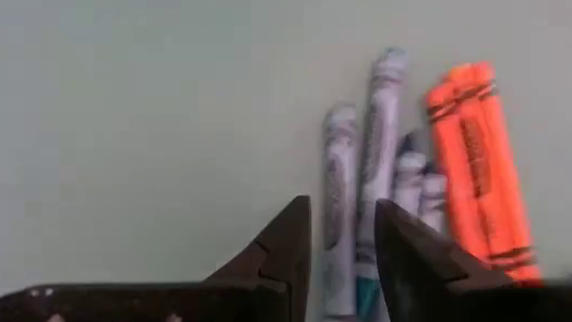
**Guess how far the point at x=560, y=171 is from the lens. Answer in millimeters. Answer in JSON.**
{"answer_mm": 133}

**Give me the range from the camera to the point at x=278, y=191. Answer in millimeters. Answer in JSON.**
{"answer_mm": 120}

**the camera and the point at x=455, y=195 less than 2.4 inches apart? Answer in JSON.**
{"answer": false}

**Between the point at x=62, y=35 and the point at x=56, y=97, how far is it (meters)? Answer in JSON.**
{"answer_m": 0.022}

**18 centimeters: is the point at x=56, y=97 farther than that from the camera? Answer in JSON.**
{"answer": false}

